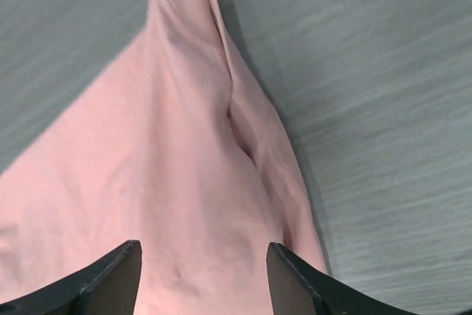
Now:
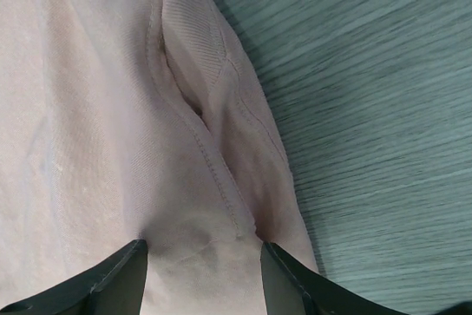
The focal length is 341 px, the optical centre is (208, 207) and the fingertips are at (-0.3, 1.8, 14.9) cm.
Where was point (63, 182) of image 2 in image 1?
[144, 201]
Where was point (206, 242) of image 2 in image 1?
[247, 246]
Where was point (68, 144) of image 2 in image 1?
[152, 173]
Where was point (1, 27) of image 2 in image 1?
[106, 95]
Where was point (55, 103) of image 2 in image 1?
[147, 145]
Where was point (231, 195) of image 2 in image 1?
[267, 213]
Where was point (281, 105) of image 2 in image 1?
[302, 153]
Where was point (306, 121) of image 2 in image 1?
[319, 164]
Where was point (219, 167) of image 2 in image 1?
[261, 193]
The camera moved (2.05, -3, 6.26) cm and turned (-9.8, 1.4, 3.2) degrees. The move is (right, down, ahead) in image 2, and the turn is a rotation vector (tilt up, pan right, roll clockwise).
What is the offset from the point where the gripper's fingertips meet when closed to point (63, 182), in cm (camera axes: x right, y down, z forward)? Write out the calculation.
Same point in image 1: (144, 201)
Lens distortion: small
With the camera's turn undone = (144, 201) rotated by (9.8, -1.4, -3.2) degrees = (132, 146)
Shift in x = 132 - 63 = 69 px
Pixels from centre = 132 - 208 = -76 px
Depth = (focal length · move right - pixels from centre · move ahead) / shift = (341 · 2.05 - (-76) · 6.26) / 69 = (699.05 - (-475.76)) / 69 = 1174.81 / 69 = 17.0 cm
Right of the camera = (x - centre x) · depth / focal length = (63 - 208) · 17.0 / 341 = -7.2 cm
Down from the camera = (y - centre y) · depth / focal length = (182 - 207) · 17.0 / 341 = -1.2 cm
Offset = (right, down, depth) - fingertips = (-7.2, -1.2, 17.0) - (-0.3, 1.8, 14.9) = (-6.9, -3.0, 2.1) cm
If I closed now, would that point be between the fingertips? no
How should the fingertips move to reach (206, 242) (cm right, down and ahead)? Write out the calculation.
Same point in image 1: (247, 246)
Lens distortion: small
With the camera's turn undone = (247, 246) rotated by (9.8, -1.4, -3.2) degrees = (239, 185)
Shift in y = 185 - 242 = -57 px
Pixels from centre = 185 - 207 = -22 px
Depth = (focal length · move down - pixels from centre · move ahead) / shift = (341 · (-3) - (-22) · 6.26) / (-57) = (-1023 - (-137.72)) / (-57) = -885.28 / (-57) = 15.5 cm
Right of the camera = (x - centre x) · depth / focal length = (206 - 208) · 15.5 / 341 = -0.1 cm
Down from the camera = (y - centre y) · depth / focal length = (242 - 207) · 15.5 / 341 = 1.6 cm
Offset = (right, down, depth) - fingertips = (-0.1, 1.6, 15.5) - (-0.3, 1.8, 14.9) = (0.2, -0.2, 0.6) cm
If I closed now, would that point be between the fingertips? maybe
